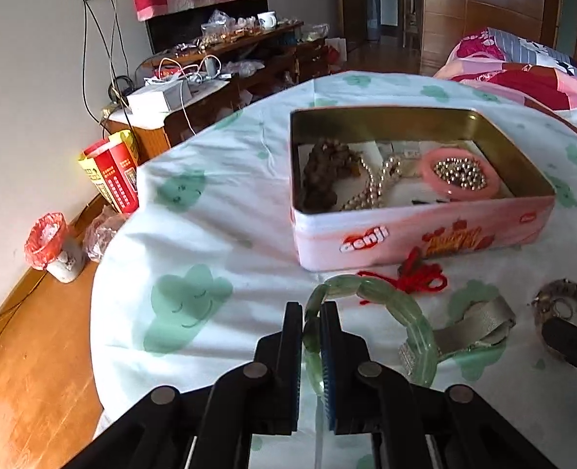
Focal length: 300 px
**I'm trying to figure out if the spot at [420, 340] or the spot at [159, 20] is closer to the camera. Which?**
spot at [420, 340]

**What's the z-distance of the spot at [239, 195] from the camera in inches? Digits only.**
9.6

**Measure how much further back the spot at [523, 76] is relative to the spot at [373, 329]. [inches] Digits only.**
16.0

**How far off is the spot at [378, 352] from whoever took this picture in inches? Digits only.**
5.7

